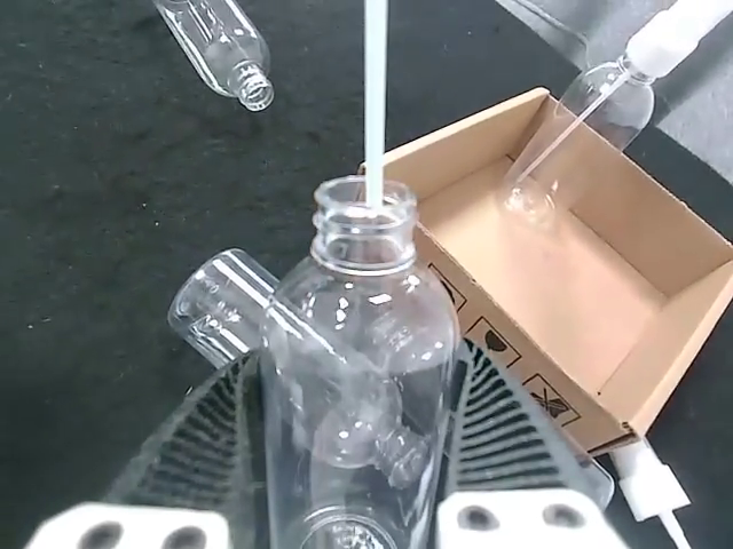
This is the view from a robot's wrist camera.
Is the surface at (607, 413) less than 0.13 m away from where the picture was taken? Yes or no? no
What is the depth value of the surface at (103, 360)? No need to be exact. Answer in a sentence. Looking through the camera, the surface at (103, 360) is about 0.20 m away.
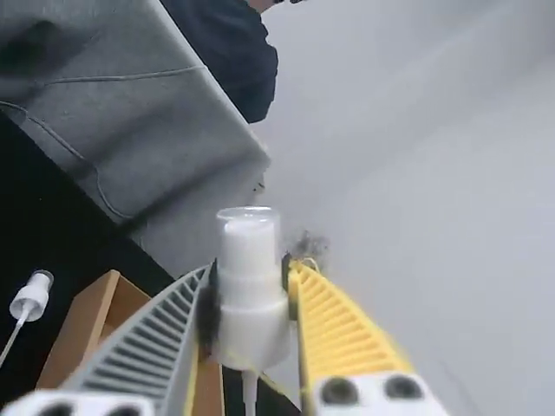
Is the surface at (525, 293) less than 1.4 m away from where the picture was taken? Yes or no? yes
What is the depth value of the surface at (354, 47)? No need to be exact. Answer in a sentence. Looking through the camera, the surface at (354, 47) is about 1.36 m away.
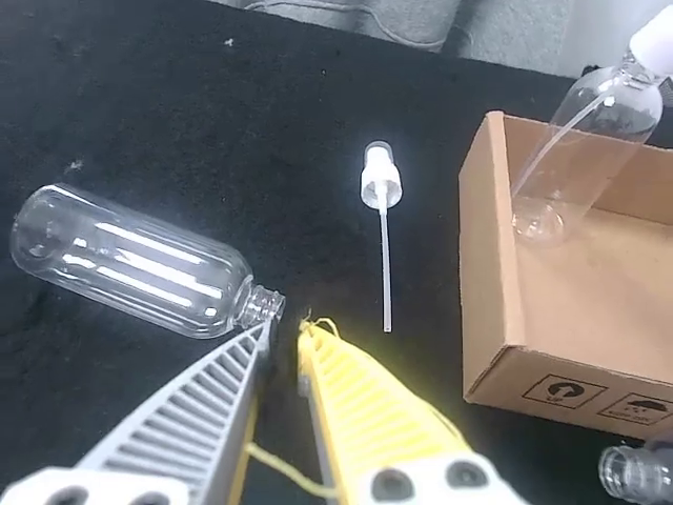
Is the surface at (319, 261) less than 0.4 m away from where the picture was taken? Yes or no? yes
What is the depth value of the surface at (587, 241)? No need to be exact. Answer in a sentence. Looking through the camera, the surface at (587, 241) is about 0.28 m away.
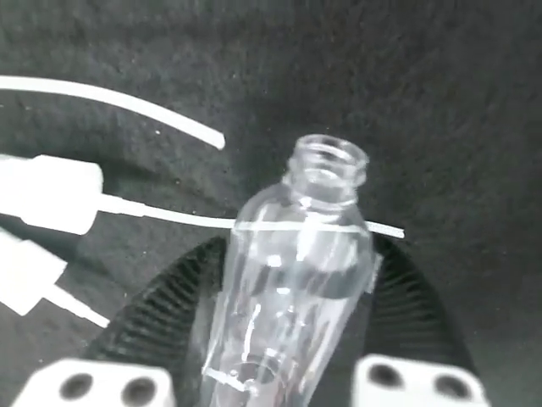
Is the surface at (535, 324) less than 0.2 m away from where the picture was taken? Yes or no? yes
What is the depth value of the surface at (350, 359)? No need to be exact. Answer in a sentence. Looking through the camera, the surface at (350, 359) is about 0.17 m away.
